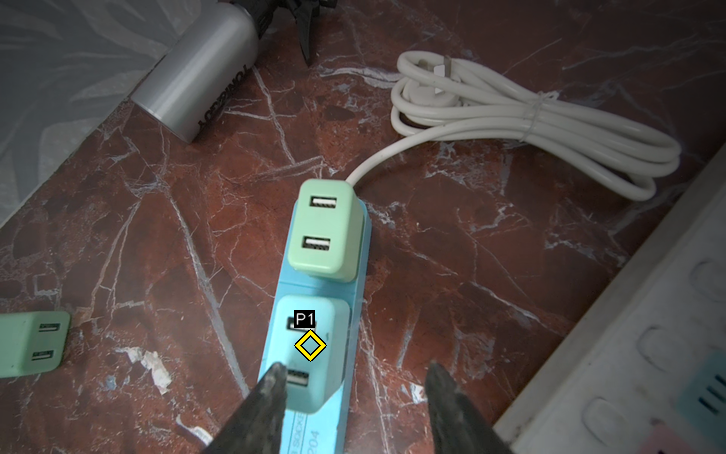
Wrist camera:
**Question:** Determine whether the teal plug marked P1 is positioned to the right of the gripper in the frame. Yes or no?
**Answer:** no

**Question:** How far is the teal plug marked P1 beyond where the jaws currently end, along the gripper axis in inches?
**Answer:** 0.4 in.

